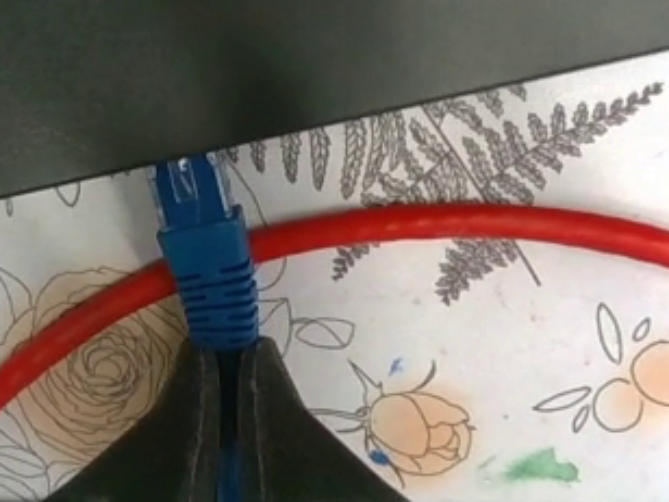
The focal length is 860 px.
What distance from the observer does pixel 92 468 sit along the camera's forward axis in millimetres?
87

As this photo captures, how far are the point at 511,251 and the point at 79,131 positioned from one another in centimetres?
7.5

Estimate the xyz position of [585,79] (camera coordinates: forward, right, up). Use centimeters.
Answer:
(14.3, 4.0, 2.8)

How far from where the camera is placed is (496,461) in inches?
6.22

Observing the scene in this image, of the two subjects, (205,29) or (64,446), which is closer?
(205,29)

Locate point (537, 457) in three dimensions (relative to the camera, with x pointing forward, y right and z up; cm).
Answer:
(15.8, 3.6, -3.7)

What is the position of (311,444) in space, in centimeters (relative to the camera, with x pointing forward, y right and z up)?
(9.6, -0.3, -2.2)

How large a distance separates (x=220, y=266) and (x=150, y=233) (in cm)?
2.1

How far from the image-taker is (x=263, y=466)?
3.53 inches

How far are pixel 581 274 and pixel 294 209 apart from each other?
50 millimetres

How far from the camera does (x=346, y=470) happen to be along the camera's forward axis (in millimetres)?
89

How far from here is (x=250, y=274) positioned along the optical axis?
5.31 inches

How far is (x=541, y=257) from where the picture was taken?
0.492 ft

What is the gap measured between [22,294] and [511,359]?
0.287 feet

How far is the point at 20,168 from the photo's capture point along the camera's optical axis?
121 millimetres

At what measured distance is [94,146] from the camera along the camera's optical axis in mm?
120

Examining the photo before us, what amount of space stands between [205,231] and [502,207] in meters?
0.050

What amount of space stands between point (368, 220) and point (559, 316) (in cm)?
3.8

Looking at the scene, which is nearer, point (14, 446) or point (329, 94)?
point (329, 94)

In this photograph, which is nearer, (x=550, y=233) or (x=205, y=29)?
(x=205, y=29)

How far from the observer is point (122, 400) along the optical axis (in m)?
0.153
